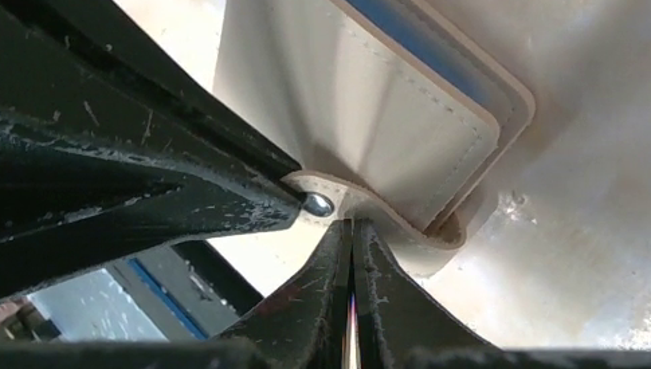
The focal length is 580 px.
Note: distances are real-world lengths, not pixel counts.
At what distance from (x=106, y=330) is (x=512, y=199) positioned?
500mm

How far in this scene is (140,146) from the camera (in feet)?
0.332

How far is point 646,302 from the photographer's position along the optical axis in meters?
0.120

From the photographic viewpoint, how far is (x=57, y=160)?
0.350ft

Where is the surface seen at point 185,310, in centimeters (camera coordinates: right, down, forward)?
(-8.2, 7.5, 35.8)

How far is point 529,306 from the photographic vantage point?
0.481ft

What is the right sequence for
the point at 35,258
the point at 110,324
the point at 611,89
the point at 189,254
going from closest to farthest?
the point at 611,89 < the point at 35,258 < the point at 189,254 < the point at 110,324

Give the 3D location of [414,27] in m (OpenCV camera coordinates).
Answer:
(0.018, -0.032, 0.117)

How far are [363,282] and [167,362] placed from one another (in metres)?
0.069

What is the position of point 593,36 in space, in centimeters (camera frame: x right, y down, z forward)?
(4.7, -2.6, 9.7)

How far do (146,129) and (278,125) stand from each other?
0.150 feet

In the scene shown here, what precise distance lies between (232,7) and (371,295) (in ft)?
0.263

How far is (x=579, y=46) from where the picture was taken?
10.0 cm

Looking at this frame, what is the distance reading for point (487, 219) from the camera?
0.460 ft

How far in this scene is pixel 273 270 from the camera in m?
0.246

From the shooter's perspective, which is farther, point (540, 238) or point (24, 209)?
point (540, 238)

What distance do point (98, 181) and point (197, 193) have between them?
0.067 ft

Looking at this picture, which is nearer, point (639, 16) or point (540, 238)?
point (639, 16)

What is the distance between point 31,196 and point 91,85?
0.099ft

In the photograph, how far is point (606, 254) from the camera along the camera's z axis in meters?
0.120

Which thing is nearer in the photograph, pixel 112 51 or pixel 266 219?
pixel 112 51

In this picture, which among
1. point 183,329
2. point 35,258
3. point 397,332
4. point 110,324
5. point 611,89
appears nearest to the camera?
point 397,332

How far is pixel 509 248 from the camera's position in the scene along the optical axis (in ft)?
0.461
